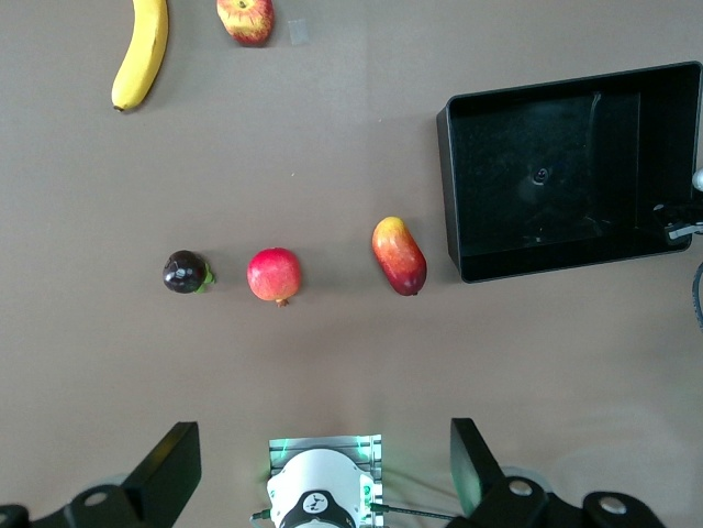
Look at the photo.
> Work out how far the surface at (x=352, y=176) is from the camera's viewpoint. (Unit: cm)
The surface at (x=352, y=176) sits about 62.6 cm away.
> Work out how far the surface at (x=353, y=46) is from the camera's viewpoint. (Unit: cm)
The surface at (x=353, y=46) sits about 58.0 cm away.
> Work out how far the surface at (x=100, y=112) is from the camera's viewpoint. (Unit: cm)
The surface at (x=100, y=112) sits about 58.9 cm away.
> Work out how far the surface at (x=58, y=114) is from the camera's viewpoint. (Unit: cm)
The surface at (x=58, y=114) sits about 58.7 cm away.
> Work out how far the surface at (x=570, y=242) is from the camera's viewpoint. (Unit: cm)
The surface at (x=570, y=242) sits about 65.9 cm away.
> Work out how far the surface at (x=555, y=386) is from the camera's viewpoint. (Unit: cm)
The surface at (x=555, y=386) sits about 73.3 cm away.
